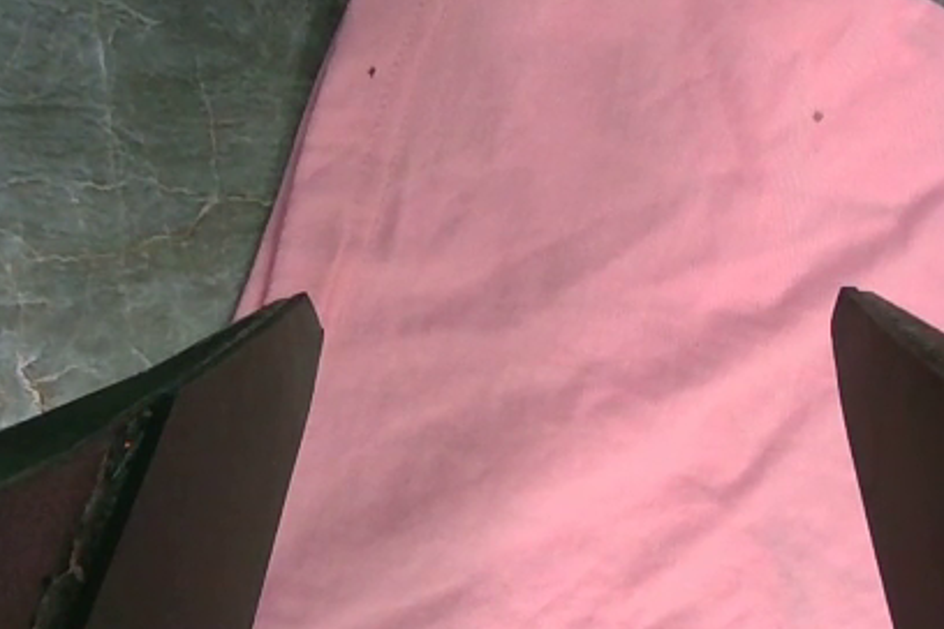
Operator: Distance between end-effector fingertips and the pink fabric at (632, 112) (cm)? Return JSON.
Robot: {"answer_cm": 9.6}
